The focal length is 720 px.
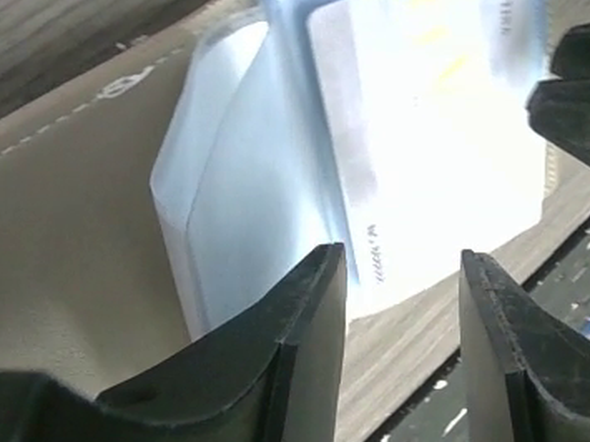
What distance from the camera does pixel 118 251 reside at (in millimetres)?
151

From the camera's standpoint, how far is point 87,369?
16.2 centimetres

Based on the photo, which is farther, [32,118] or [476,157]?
[476,157]

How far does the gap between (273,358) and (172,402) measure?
1.8cm

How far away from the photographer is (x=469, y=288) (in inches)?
4.62

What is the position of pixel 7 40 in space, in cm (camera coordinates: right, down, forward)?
(-4.5, -2.9, 12.0)

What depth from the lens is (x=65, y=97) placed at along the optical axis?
5.08 inches

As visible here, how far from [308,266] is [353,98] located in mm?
37

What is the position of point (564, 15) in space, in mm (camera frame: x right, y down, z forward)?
(78, -60, 197)

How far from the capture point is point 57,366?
15.7 cm

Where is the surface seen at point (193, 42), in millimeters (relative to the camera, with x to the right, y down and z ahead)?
(-18, -33, 133)

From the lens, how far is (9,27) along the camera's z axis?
11.9 centimetres

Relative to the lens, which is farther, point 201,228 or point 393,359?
point 393,359

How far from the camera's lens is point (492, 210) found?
7.54 inches

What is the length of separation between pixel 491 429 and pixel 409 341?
14.6 centimetres

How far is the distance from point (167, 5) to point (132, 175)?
1.29 inches

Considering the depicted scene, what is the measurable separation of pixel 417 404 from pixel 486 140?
118 millimetres

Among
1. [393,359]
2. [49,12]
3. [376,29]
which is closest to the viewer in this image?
[49,12]

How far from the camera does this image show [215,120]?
140 millimetres

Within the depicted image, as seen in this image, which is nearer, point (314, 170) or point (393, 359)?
point (314, 170)

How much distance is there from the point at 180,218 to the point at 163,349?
39 millimetres

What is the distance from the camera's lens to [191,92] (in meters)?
0.135

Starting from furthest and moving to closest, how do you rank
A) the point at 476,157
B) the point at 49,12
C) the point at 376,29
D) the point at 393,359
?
the point at 393,359 > the point at 476,157 > the point at 376,29 > the point at 49,12
